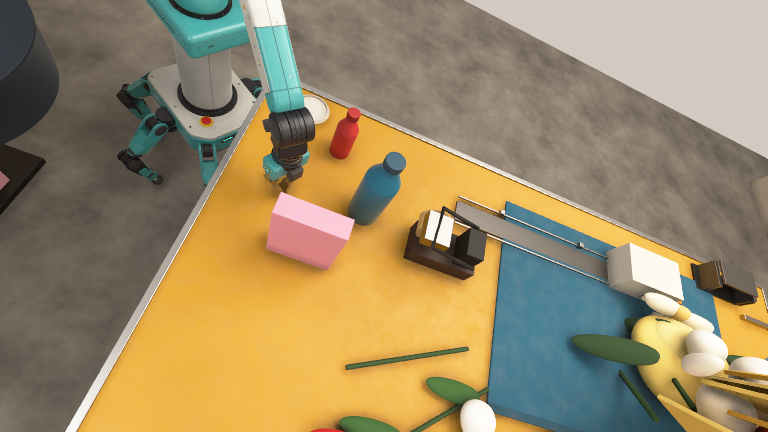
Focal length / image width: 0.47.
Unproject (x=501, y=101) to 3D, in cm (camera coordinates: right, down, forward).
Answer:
(82.0, -79.9, 262.4)

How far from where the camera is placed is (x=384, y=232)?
3.433 feet

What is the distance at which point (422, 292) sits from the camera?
3.313 feet

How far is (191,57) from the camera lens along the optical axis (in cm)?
105.2

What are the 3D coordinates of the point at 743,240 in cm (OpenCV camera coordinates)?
(276.2, 18.8, 289.1)

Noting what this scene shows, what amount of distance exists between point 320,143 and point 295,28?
1534mm

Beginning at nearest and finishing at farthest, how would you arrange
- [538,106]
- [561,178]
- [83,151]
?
[83,151]
[561,178]
[538,106]

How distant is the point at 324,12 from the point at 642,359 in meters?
2.44

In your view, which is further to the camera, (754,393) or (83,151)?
(83,151)

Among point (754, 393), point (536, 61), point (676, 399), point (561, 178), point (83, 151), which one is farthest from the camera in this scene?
point (536, 61)

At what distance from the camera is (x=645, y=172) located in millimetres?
2836

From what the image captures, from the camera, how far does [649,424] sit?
1.06 metres

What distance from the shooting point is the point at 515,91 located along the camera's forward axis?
2.72 m

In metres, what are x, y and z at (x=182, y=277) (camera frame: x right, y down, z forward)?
(-0.447, 0.137, 0.835)

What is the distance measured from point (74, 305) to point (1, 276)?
0.846 feet

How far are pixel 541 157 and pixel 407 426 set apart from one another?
2128mm

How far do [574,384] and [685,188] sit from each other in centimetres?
270.5

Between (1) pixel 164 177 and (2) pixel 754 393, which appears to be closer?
(2) pixel 754 393

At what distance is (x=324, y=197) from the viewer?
1030 millimetres

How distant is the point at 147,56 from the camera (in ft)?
6.14

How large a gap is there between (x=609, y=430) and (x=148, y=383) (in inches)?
44.55

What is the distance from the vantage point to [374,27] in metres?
2.51
